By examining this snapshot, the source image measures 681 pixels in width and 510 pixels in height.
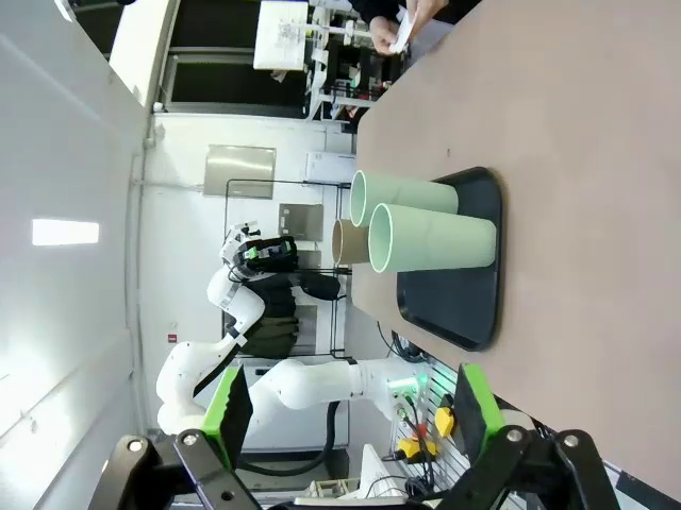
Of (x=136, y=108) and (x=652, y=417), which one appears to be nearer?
(x=652, y=417)

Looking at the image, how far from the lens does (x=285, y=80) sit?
4.30 meters

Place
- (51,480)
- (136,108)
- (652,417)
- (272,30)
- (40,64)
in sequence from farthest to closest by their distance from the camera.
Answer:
(136,108) → (272,30) → (51,480) → (40,64) → (652,417)

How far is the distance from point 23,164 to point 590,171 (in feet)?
8.14

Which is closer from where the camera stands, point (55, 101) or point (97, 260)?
point (55, 101)

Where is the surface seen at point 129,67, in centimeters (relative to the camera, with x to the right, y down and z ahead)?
(-234.0, -222.4, 337.6)

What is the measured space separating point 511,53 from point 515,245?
26.5cm

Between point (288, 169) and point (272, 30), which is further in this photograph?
point (288, 169)

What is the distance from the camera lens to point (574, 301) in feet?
1.16

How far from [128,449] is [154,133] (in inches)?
181.95

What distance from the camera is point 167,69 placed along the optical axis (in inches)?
154.18

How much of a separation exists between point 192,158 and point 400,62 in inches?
98.63

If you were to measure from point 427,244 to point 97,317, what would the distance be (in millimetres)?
3314

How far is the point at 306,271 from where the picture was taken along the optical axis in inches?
167.23

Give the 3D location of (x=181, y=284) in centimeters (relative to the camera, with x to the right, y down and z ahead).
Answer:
(-180.0, 16.1, 407.0)

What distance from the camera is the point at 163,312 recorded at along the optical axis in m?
4.03

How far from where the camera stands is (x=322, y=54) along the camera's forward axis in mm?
2826

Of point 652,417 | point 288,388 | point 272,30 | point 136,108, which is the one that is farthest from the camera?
point 136,108

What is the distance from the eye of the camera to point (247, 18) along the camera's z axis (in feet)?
13.26

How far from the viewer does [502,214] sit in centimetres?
47.8

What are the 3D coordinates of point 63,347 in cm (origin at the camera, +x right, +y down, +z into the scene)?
(-198.1, 55.5, 220.0)

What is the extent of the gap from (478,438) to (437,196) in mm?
507

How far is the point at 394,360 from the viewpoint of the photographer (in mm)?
1044
